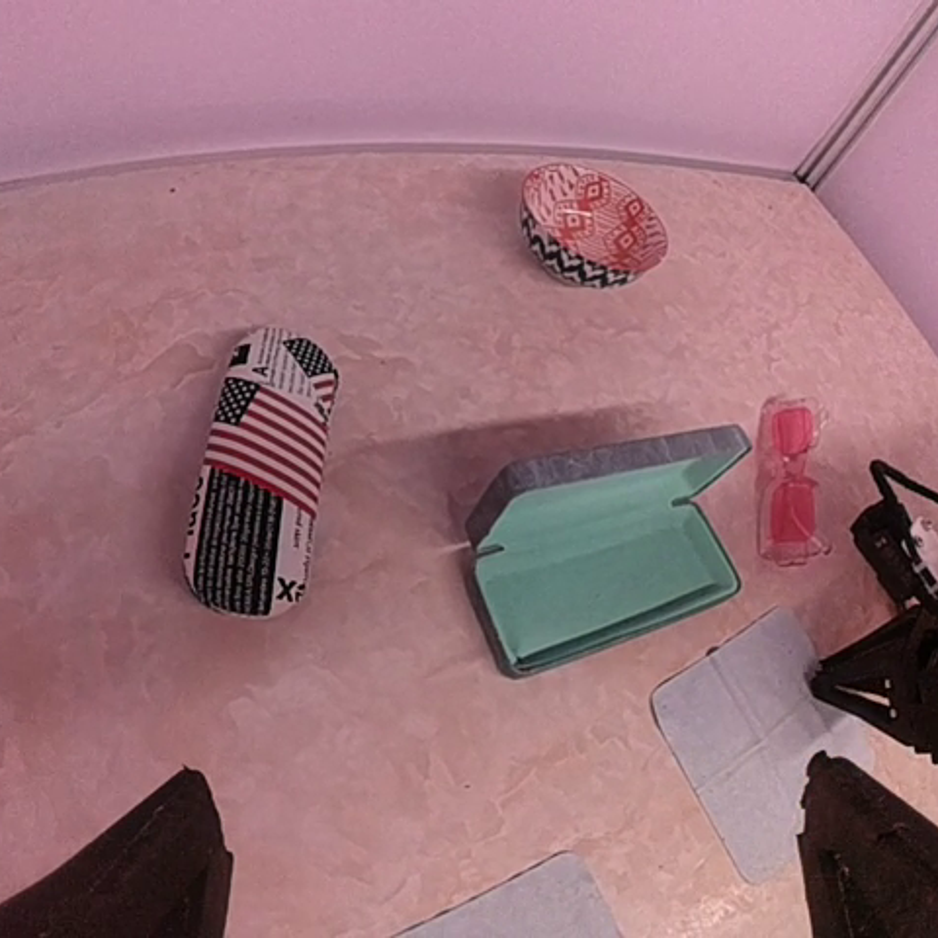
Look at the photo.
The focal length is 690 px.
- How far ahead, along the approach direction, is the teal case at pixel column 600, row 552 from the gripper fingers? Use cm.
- About 27.3 cm
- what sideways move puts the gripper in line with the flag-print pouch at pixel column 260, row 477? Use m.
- Left by 0.114 m
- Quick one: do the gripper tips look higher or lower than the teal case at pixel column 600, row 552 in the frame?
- Lower
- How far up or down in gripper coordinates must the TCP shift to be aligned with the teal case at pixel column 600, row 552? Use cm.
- Down by 13.0 cm
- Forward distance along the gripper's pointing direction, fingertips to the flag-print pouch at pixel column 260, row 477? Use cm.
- About 21.5 cm
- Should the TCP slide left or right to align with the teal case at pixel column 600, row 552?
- Right
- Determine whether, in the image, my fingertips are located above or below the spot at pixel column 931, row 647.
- Below
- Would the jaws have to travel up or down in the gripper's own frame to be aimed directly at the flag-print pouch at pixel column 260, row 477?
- Down
